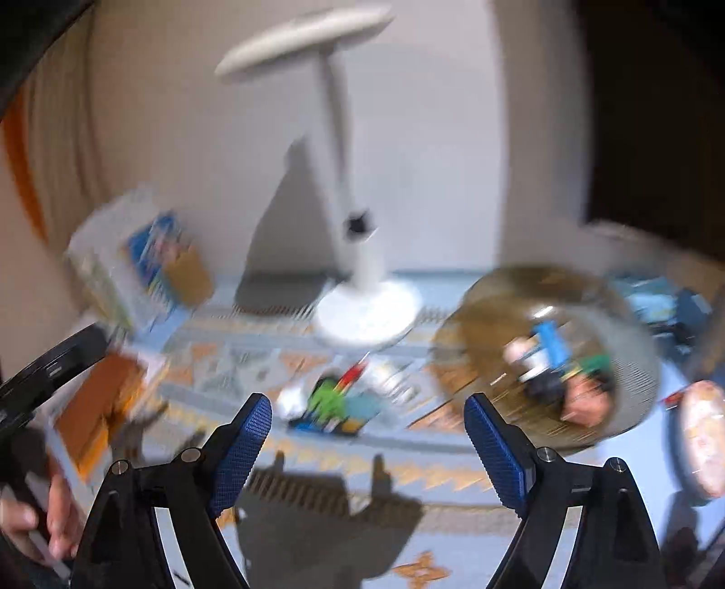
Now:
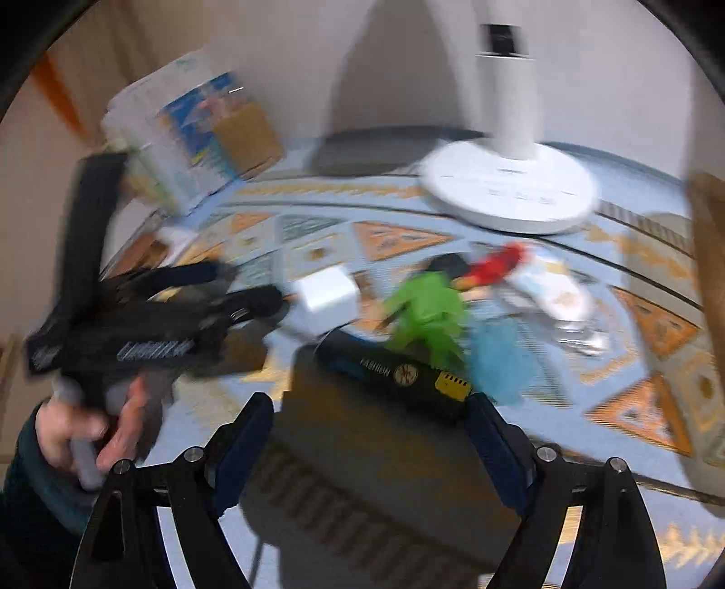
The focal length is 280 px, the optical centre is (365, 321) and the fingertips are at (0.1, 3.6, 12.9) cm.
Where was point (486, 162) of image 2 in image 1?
[351, 303]
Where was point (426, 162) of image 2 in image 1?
[315, 309]
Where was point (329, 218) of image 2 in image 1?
[261, 349]
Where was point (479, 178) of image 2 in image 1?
[346, 316]
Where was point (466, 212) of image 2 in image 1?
[339, 341]
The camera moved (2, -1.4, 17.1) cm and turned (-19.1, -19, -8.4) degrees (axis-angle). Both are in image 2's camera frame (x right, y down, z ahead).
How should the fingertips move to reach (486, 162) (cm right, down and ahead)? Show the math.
In image 1: (351, 303)
Lens distortion: too large to triangulate
Depth ≈ 19.8 cm
Right of the camera ≈ 10.5 cm
Down from the camera ≈ -13.8 cm
From the fingertips = (right, down, depth) − fingertips = (10.5, -13.8, 19.8) − (0.1, 3.6, 12.9) = (10.4, -17.4, 6.9) cm
Would closing now pinch that exact spot? no
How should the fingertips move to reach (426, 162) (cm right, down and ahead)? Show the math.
In image 1: (315, 309)
Lens distortion: too large to triangulate
Depth ≈ 22.1 cm
Right of the camera ≈ 5.6 cm
Down from the camera ≈ -14.4 cm
From the fingertips = (right, down, depth) − fingertips = (5.6, -14.4, 22.1) − (0.1, 3.6, 12.9) = (5.5, -18.0, 9.2) cm
Would closing now pinch that exact spot? no
